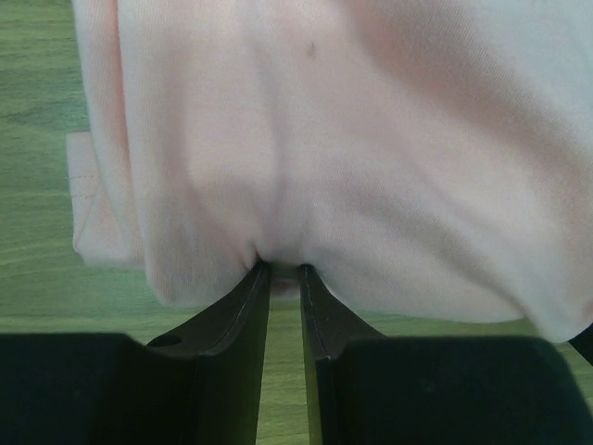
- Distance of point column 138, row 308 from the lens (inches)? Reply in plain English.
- Close to 6 inches.
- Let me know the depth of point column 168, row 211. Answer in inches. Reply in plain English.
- It's 5 inches away.
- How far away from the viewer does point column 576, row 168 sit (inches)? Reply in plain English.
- It's roughly 5 inches from the lens.
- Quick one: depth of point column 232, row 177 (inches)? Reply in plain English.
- Close to 5 inches.
